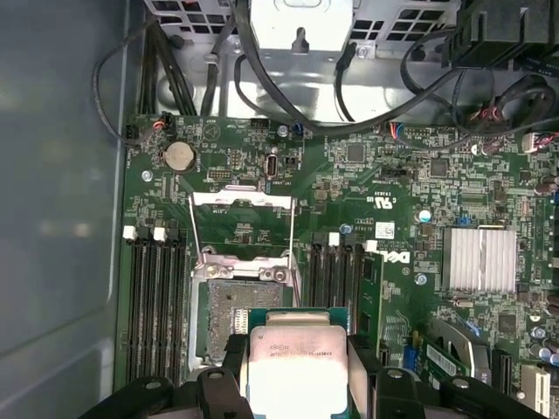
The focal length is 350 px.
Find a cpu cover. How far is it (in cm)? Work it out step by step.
Position in the image: (240, 199)
Endpoints: (192, 194), (291, 199)
Apparent size = √((291 - 192)² + (199 - 194)²) = 99 px
True size ≈ 6.8 cm
Distance = focal length · true size / apparent size = 350 · 6.8 / 99 = 24.0 cm
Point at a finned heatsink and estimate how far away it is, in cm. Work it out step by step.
Position in the image: (479, 258)
Endpoints: (444, 260), (515, 260)
Apparent size = 515 - 444 = 71 px
True size ≈ 4.7 cm
Distance = focal length · true size / apparent size = 350 · 4.7 / 71 = 23.2 cm
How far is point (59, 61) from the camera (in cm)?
17.5
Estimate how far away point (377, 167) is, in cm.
24.2
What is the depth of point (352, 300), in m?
0.237
